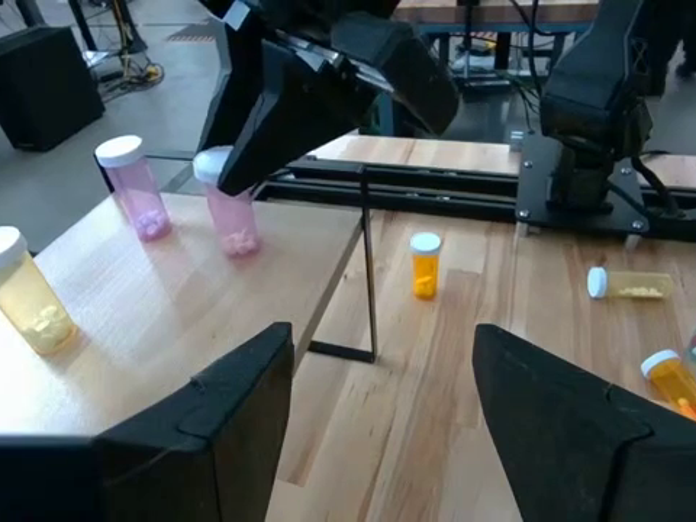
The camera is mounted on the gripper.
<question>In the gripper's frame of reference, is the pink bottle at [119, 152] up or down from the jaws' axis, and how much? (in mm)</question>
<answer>up 24 millimeters</answer>
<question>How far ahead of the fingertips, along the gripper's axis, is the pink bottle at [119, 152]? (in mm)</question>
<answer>178 millimeters</answer>
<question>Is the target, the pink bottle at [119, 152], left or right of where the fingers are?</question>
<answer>left</answer>
